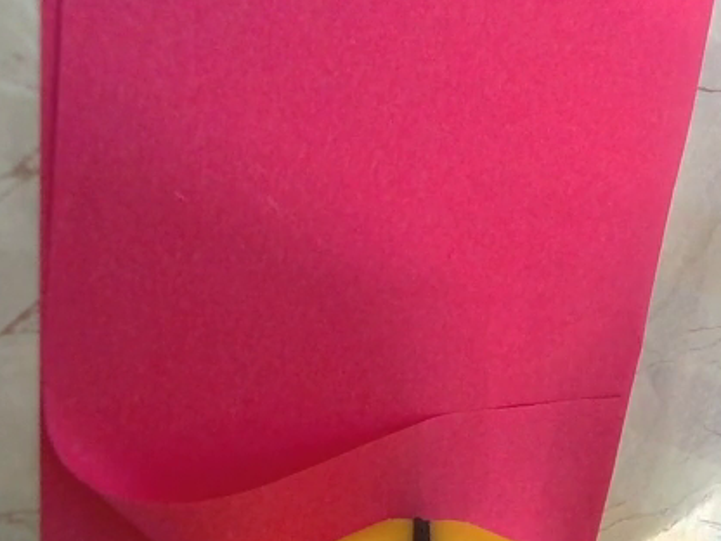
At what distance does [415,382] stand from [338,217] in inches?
0.99

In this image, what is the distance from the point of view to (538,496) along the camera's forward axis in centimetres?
10.9

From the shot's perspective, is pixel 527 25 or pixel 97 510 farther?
pixel 527 25

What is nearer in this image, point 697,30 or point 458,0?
point 458,0

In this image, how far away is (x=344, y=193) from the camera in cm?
7.2

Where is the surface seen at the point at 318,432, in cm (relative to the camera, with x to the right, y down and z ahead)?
(-0.5, 1.8, 7.7)

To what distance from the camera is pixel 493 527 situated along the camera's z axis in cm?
10.3

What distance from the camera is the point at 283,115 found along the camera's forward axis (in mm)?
66

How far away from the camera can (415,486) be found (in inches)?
3.53

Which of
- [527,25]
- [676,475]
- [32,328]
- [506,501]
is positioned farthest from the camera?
[676,475]

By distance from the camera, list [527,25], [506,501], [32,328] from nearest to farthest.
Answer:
[32,328]
[527,25]
[506,501]

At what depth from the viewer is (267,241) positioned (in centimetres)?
6.8

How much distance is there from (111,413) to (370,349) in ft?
0.096

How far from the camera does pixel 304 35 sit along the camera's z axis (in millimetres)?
65

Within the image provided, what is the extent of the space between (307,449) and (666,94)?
80 millimetres

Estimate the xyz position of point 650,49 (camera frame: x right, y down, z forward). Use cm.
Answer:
(4.4, -3.4, 10.1)

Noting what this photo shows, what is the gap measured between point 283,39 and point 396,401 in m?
0.044

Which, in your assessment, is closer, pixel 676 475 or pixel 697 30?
pixel 697 30

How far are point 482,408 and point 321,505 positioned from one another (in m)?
0.028

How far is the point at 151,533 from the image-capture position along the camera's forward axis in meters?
0.067

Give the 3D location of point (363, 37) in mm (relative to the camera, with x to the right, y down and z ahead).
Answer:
(0, -23, 69)

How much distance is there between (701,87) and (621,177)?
0.091 feet

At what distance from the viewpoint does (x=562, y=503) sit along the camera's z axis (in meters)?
0.115
